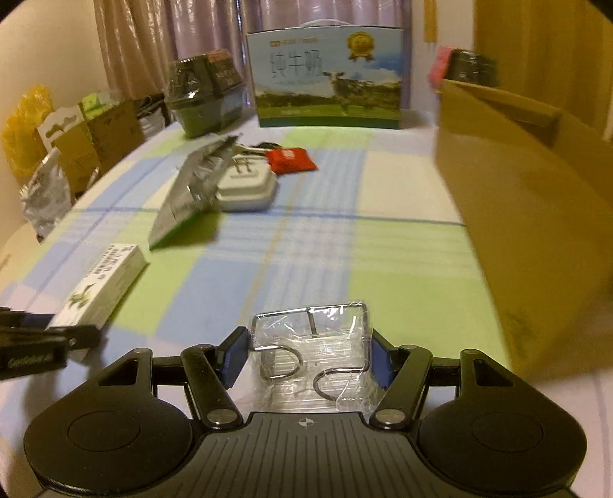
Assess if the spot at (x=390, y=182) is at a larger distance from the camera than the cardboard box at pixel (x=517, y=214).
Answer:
yes
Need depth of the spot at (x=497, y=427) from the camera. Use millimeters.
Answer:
Looks like 45 mm.
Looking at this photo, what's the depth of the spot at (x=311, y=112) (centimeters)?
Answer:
Maybe 48.8 cm.
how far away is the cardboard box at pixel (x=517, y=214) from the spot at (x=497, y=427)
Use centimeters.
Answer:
Somewhere around 17.0 cm.
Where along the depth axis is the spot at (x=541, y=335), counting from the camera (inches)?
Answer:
The camera is 4.9 in from the spot at (x=541, y=335).
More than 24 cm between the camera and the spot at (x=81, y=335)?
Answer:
no
